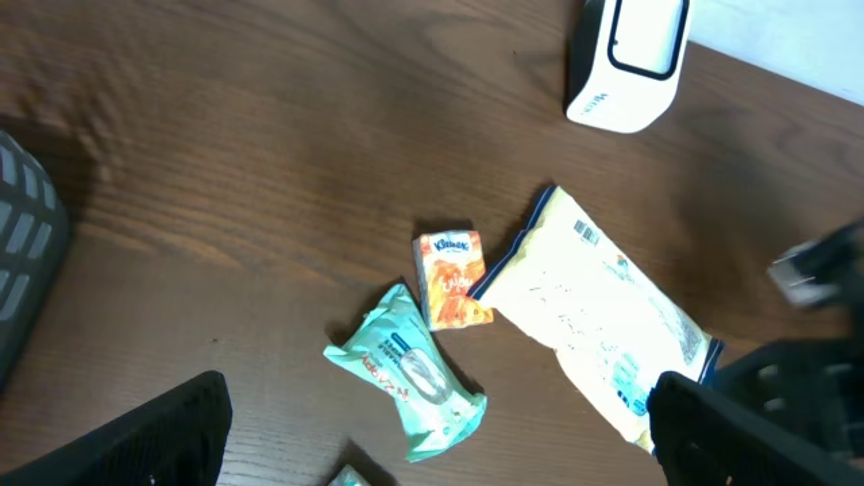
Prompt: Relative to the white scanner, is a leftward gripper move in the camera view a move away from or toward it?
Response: away from

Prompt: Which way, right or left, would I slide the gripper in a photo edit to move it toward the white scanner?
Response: right

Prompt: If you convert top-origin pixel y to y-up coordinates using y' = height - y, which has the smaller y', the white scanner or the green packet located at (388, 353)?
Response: the green packet

